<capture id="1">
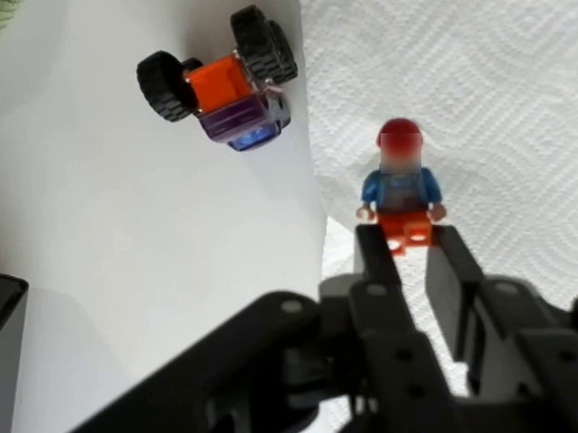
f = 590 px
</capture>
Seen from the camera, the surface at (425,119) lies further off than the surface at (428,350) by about 18.7 cm.
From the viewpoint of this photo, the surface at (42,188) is 31.4 cm away.
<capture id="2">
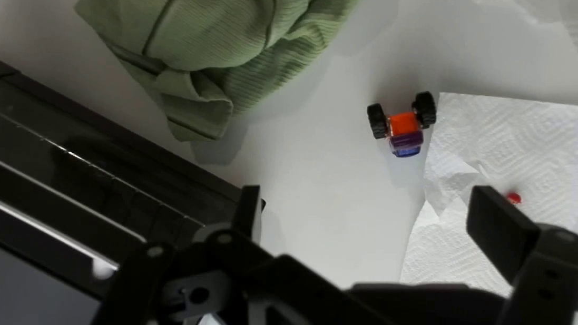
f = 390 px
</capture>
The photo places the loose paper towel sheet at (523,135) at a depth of 35.9 cm.
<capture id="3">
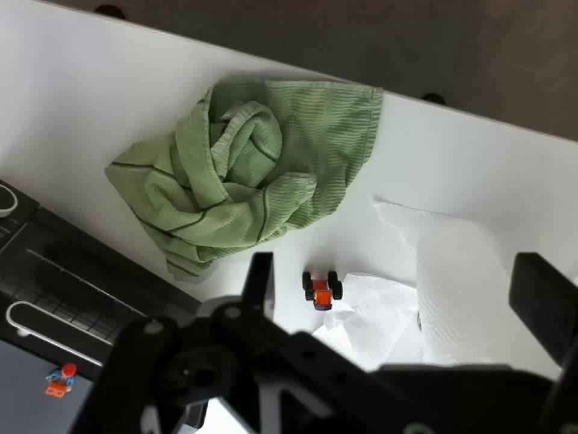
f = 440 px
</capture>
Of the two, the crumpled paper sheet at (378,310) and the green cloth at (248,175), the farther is the crumpled paper sheet.
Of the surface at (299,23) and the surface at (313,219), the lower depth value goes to the surface at (313,219).
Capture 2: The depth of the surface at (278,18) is 31.5 cm.
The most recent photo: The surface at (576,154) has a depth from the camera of 61.0 cm.
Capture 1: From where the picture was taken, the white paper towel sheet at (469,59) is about 27.4 cm away.
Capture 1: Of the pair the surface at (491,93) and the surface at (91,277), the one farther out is the surface at (91,277).
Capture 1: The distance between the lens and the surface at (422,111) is 28.4 cm.
